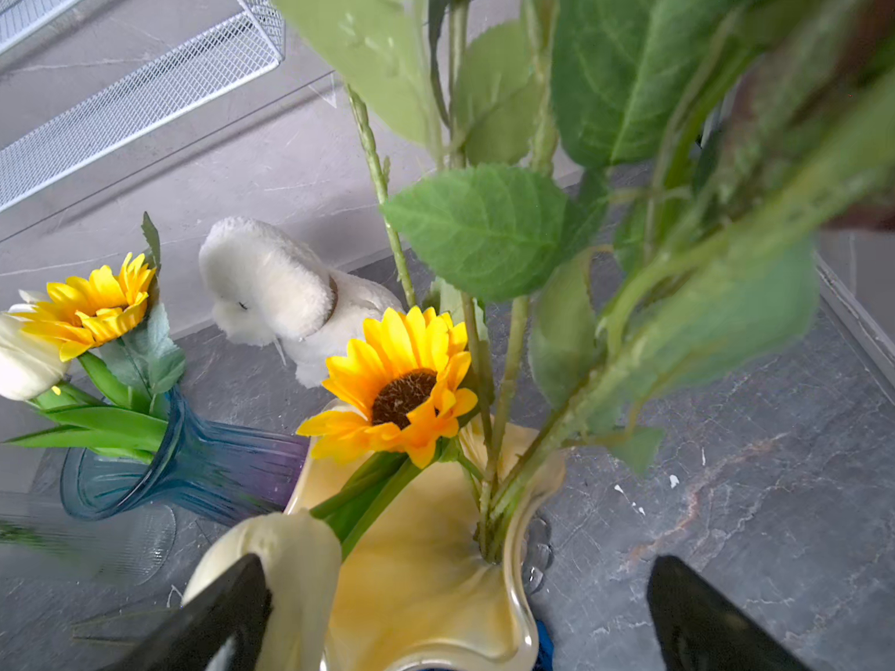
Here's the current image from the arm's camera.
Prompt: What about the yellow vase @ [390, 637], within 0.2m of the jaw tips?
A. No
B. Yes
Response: B

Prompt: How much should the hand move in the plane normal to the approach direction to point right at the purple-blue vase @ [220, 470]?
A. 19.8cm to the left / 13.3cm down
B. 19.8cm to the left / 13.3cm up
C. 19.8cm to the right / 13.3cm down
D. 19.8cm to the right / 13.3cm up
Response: A

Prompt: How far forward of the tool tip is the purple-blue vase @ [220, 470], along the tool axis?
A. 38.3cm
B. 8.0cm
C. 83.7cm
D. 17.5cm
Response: D

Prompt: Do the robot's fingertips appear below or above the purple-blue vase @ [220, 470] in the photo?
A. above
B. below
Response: B

